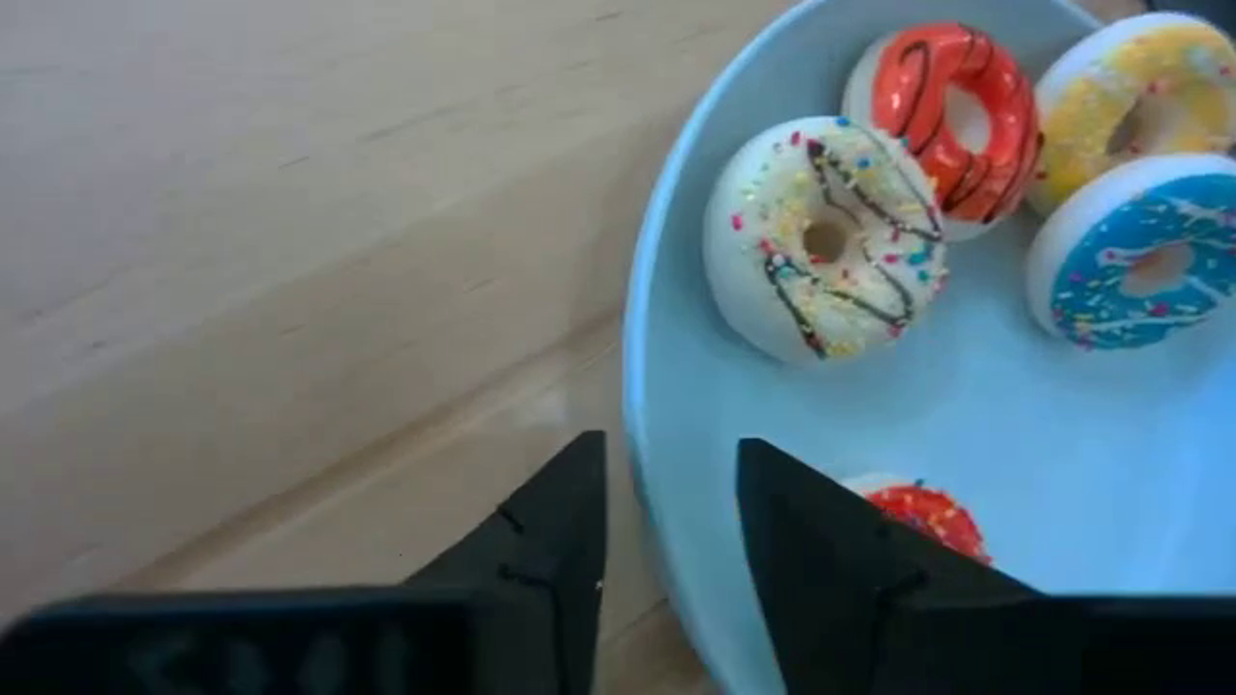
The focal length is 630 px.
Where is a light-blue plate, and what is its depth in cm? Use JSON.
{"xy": [1074, 441], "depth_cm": 16.0}
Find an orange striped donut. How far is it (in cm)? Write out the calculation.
Position in the image: (933, 56)
Edge pixels: (884, 41), (1026, 183)
Apparent span = sqrt((1026 - 884)**2 + (183 - 41)**2) = 201 px
Real span ~ 4.3 cm
Distance = focal length * real span / apparent span = 630 * 4.3 / 201 = 13.5 cm
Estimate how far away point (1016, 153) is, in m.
0.13
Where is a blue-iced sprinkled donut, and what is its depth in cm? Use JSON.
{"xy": [1130, 267], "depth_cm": 14.0}
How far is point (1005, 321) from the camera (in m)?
0.16
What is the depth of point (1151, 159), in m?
0.14
